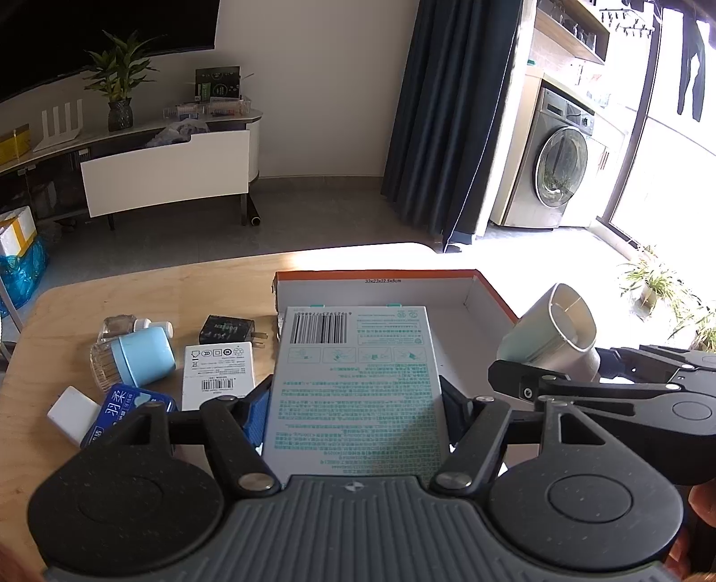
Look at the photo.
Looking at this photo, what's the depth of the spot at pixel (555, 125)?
Roughly 130 cm
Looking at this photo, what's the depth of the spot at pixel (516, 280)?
Roughly 126 cm
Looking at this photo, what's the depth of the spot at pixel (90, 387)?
Roughly 22 cm
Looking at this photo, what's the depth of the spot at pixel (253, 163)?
Roughly 113 cm
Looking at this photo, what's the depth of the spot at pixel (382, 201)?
Roughly 163 cm
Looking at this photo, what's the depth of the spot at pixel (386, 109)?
Roughly 145 cm
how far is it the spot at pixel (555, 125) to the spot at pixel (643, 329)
Roughly 112 cm
